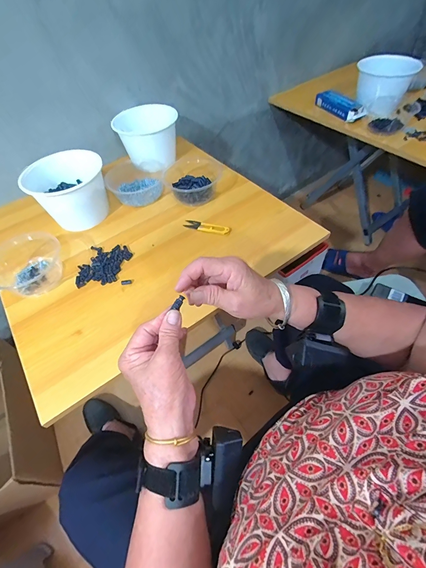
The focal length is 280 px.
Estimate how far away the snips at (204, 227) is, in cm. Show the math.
Edges: (184, 223), (230, 232)
Real span ~ 9.7 cm
Span in pixels = sqrt((230 - 184)**2 + (232 - 223)**2) = 47 px
Depth = focal length * real span / span in pixels = 280 * 9.7 / 47 = 57.8 cm
